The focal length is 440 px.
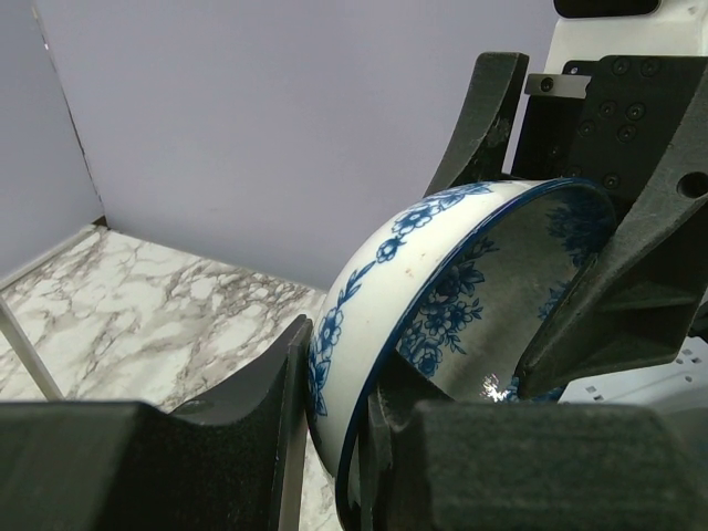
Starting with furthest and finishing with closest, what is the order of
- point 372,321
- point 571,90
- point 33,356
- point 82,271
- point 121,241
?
point 121,241 > point 82,271 > point 33,356 > point 571,90 > point 372,321

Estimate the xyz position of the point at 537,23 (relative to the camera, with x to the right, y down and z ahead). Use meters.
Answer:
(0.196, -0.271, 0.471)

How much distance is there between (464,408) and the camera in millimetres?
33

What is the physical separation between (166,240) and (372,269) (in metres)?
0.842

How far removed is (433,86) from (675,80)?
0.432 m

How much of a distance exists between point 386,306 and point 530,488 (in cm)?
7.0

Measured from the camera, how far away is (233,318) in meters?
0.669

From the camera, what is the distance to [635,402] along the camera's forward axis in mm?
397

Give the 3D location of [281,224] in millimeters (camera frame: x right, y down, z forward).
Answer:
(-131, -81, 741)

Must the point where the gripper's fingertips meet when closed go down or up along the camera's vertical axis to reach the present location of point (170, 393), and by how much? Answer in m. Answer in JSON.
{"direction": "down", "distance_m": 0.139}

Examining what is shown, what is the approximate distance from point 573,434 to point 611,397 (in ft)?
1.465

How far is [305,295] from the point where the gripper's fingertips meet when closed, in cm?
58.2

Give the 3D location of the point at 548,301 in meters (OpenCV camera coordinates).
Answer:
(0.072, 0.011, 0.163)

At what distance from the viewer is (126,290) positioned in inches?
27.51

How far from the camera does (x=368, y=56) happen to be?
544 millimetres

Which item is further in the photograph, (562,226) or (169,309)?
(169,309)

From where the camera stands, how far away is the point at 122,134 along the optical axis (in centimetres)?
74.0

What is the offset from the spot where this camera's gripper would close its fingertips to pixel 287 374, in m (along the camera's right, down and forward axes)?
(-0.009, 0.004, -0.053)

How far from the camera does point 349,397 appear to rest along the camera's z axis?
10.0 cm

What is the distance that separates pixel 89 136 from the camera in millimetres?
765

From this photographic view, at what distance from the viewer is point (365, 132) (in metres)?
0.603

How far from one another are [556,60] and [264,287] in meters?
0.611

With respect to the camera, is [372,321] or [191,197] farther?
[191,197]

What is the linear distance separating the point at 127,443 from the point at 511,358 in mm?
162

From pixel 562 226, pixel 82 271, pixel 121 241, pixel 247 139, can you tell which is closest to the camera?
pixel 562 226

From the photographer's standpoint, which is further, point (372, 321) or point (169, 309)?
point (169, 309)

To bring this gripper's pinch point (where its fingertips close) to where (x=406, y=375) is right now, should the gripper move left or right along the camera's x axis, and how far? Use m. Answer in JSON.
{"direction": "right", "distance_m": 0.017}
